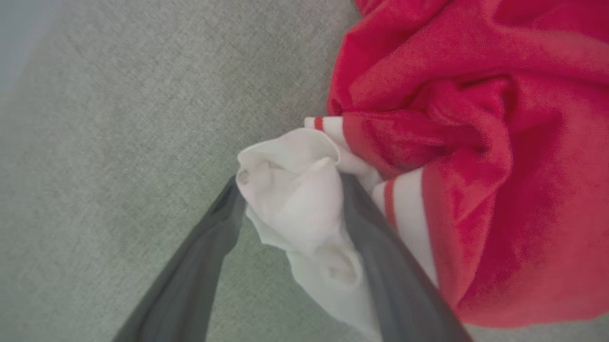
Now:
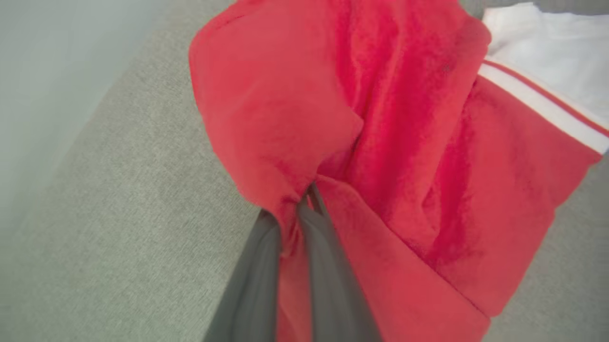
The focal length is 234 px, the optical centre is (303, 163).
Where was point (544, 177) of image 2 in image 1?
out of view
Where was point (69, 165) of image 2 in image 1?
out of view
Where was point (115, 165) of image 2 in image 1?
[49, 192]
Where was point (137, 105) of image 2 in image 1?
[73, 96]
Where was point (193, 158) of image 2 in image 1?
[171, 203]
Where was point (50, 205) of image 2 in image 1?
out of view
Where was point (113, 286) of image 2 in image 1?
out of view
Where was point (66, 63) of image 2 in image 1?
out of view
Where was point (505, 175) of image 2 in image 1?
out of view
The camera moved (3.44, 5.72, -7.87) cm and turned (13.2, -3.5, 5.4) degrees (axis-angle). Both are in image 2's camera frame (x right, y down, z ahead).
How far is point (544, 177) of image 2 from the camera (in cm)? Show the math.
Same point in image 1: out of view, so can't triangulate
Estimated depth ≈ 14.4 cm
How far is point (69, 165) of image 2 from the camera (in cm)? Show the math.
Same point in image 1: out of view, so can't triangulate
Estimated depth ≈ 21.5 cm
